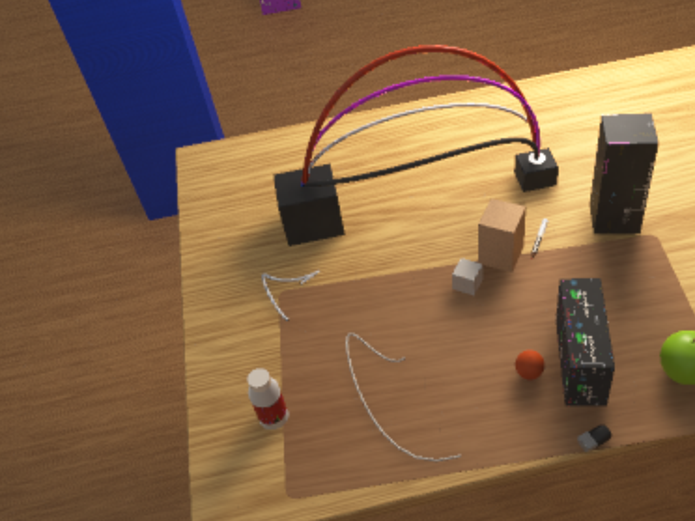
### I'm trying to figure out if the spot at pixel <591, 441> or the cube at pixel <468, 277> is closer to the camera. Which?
For the spot at pixel <591, 441> versus the cube at pixel <468, 277>, closer to the camera is the spot at pixel <591, 441>.

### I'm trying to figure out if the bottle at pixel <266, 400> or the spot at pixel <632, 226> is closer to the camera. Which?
For the bottle at pixel <266, 400> versus the spot at pixel <632, 226>, closer to the camera is the bottle at pixel <266, 400>.

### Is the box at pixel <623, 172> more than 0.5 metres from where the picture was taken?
Yes.

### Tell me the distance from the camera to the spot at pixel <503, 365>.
Relative to the camera, the spot at pixel <503, 365> sits at a depth of 1.17 metres.

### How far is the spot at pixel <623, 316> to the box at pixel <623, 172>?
The spot at pixel <623, 316> and the box at pixel <623, 172> sit about 0.22 metres from each other.

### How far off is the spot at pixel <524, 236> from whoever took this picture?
The spot at pixel <524, 236> sits 1.30 metres from the camera.

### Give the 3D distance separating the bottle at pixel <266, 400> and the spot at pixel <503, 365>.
The actual distance between the bottle at pixel <266, 400> and the spot at pixel <503, 365> is close to 0.35 metres.

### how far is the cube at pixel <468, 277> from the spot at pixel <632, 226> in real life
The distance from the spot at pixel <632, 226> to the cube at pixel <468, 277> is 0.30 metres.

